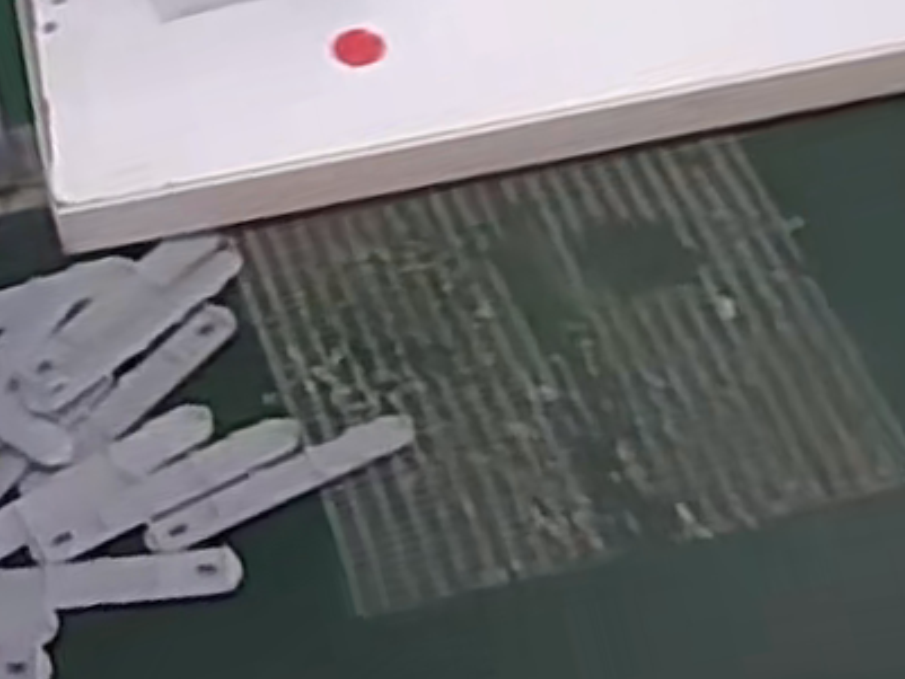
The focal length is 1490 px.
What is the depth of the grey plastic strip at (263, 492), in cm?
49.7
